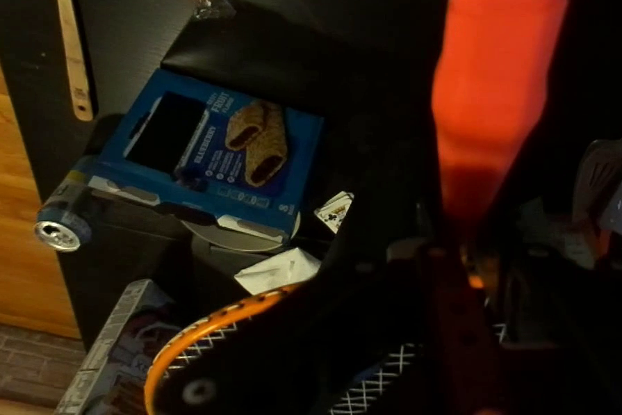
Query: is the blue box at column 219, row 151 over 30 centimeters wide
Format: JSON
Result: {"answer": false}
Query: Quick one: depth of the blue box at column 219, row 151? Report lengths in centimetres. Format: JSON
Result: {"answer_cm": 55.8}
